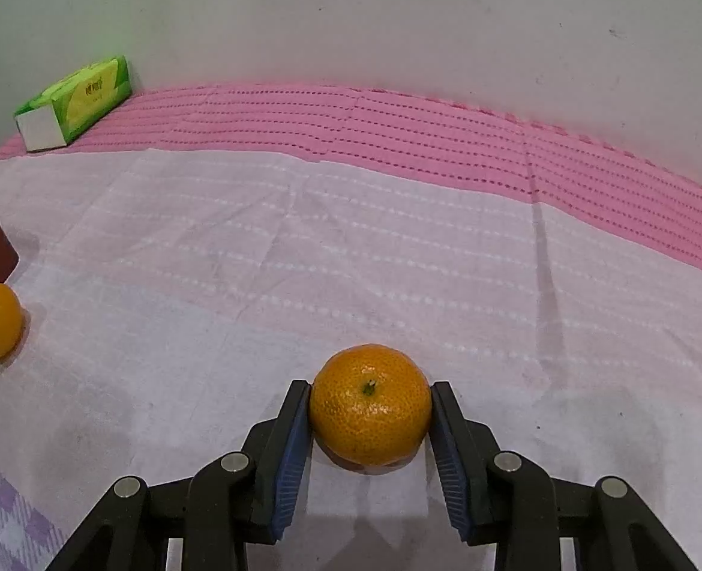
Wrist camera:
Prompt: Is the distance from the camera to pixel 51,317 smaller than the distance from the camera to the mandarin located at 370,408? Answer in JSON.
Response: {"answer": false}

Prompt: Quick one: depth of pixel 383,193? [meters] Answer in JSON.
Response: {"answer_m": 0.211}

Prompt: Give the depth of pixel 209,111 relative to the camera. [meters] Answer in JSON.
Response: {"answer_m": 0.304}

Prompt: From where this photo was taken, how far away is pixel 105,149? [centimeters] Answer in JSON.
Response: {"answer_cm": 27.2}

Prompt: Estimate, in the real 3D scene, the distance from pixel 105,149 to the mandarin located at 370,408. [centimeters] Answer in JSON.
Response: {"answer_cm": 33.4}

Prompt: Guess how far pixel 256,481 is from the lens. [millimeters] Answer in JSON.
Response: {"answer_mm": 72}

